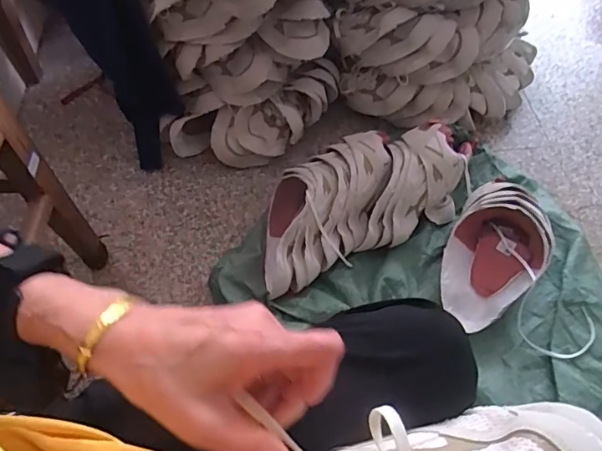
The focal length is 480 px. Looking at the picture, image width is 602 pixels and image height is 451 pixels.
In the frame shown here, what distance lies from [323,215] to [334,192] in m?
0.046

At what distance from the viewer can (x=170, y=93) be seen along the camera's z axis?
0.991m

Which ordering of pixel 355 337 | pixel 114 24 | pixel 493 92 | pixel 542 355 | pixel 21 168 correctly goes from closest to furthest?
pixel 355 337 < pixel 21 168 < pixel 542 355 < pixel 114 24 < pixel 493 92

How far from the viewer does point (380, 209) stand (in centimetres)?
87.2

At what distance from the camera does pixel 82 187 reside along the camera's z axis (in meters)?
1.035

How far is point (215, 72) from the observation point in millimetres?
957

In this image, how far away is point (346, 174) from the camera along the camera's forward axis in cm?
87.0

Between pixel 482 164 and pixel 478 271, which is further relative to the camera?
pixel 482 164

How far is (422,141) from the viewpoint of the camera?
88.7 cm

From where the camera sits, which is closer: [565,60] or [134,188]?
[134,188]

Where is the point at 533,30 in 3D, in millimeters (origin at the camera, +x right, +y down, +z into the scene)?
(667, -559, 1381)

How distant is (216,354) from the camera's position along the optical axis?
10.58 inches

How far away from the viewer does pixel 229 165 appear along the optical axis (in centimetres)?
105.7

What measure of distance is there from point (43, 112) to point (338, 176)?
80.0 centimetres

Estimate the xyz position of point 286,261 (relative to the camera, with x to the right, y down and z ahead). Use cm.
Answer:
(-2.5, 6.3, 83.3)

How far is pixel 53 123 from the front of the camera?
117.2cm

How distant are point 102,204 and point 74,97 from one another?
383mm

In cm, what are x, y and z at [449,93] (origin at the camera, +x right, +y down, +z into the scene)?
(32.2, -28.8, 104.7)

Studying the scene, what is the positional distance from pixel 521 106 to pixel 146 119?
0.902 m

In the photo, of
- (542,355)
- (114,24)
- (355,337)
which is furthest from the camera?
(114,24)

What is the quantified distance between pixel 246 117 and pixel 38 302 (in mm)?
802

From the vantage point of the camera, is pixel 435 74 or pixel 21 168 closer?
pixel 21 168

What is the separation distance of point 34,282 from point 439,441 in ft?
0.897
